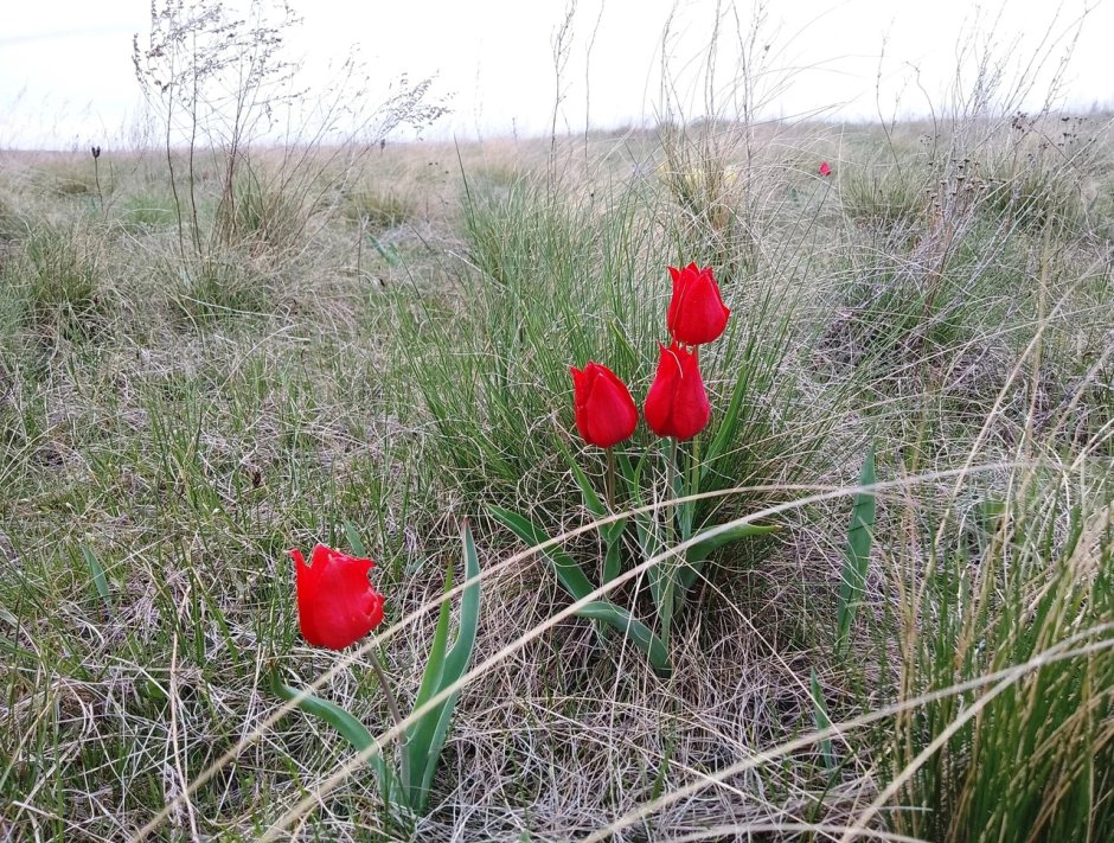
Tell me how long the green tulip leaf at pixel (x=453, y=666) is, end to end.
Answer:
Roughly 16.9 cm.
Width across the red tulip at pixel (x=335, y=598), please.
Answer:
Roughly 3.9 cm.
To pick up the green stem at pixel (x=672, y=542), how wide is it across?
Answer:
Roughly 0.5 cm.
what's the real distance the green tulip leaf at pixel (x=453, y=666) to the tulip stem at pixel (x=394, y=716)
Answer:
Roughly 4.6 cm.
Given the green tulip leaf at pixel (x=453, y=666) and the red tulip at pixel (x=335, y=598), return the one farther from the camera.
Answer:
The green tulip leaf.
